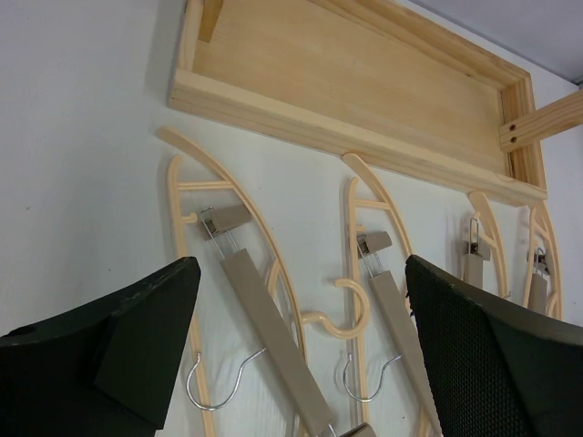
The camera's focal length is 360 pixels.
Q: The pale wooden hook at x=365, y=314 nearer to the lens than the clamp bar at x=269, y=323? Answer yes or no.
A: no
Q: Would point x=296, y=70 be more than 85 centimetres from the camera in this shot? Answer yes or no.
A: no
